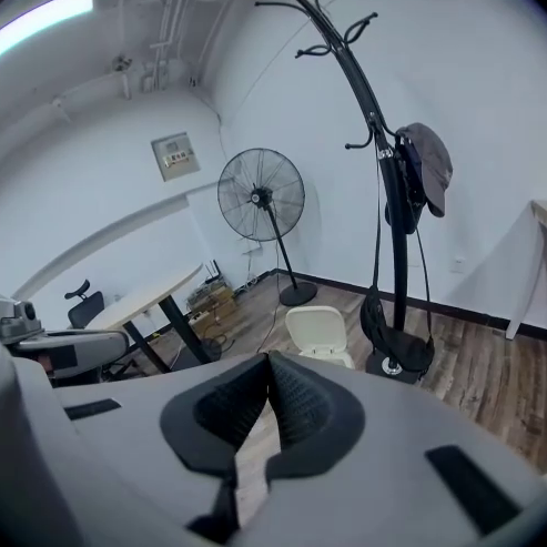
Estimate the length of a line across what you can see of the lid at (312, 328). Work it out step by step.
Actual size ≈ 19.3 cm
Endpoints: (287, 328), (345, 328)
Apparent size = 345 − 287 = 58 px
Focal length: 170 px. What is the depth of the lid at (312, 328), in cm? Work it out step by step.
Depth = focal length × actual size / apparent size = 170 × 19.3 / 58 = 56.6 cm
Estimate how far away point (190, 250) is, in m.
2.13
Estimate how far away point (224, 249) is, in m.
2.29
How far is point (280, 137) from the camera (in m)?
1.33
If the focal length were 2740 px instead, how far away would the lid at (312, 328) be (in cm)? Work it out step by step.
Depth = focal length × actual size / apparent size = 2740 × 19.3 / 58 = 911.8 cm
